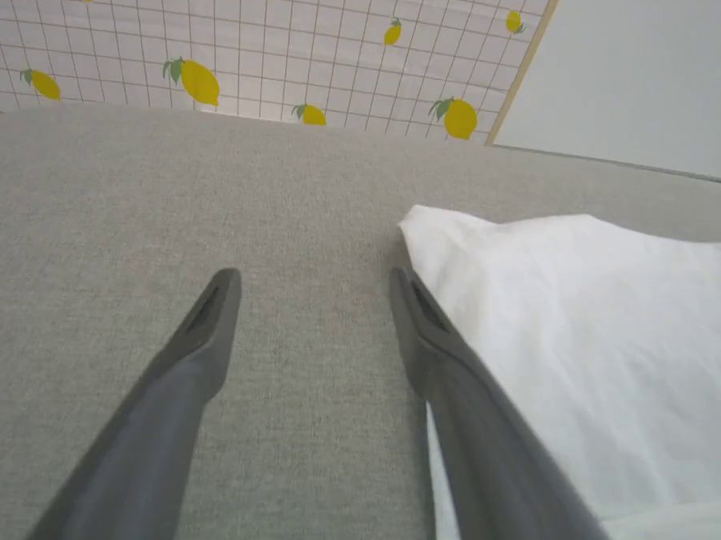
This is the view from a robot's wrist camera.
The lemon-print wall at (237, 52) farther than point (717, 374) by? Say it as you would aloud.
Fifty-five centimetres.
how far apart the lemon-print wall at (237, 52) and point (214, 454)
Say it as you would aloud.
Eighty-two centimetres.
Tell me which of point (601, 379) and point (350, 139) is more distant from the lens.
Point (350, 139).
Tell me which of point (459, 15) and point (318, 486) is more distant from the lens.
Point (459, 15).
